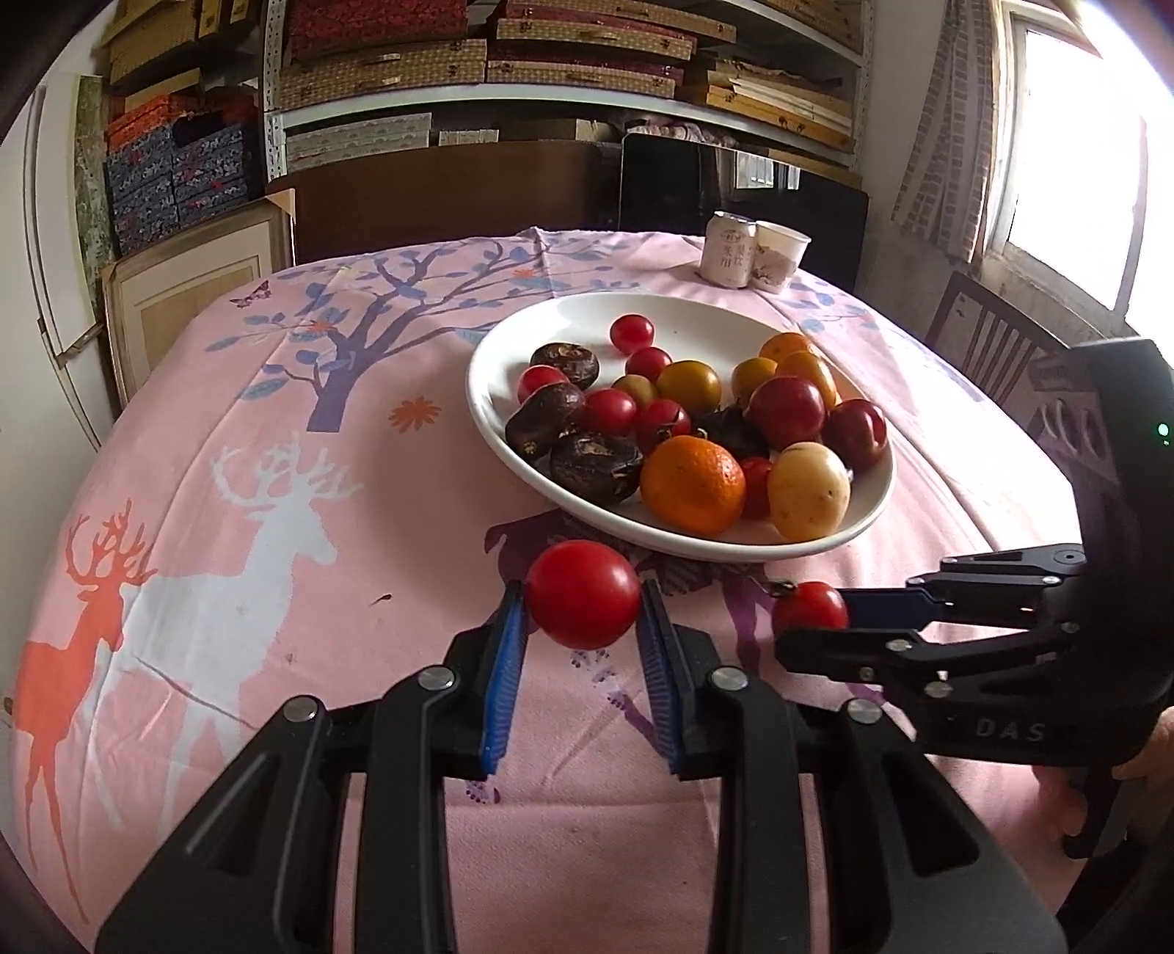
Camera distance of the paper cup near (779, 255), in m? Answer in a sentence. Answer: The distance from the camera to the paper cup near (779, 255) is 0.468 metres.
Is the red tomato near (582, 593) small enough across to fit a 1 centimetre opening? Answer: No.
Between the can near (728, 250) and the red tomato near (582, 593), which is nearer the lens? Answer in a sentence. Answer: Of the red tomato near (582, 593) and the can near (728, 250), the shallower in depth is the red tomato.
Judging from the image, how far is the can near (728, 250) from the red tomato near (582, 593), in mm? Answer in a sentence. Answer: The can near (728, 250) and the red tomato near (582, 593) sit about 502 millimetres from each other.
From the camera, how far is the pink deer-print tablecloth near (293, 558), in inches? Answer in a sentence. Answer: From where the picture was taken, the pink deer-print tablecloth near (293, 558) is about 6.9 inches away.
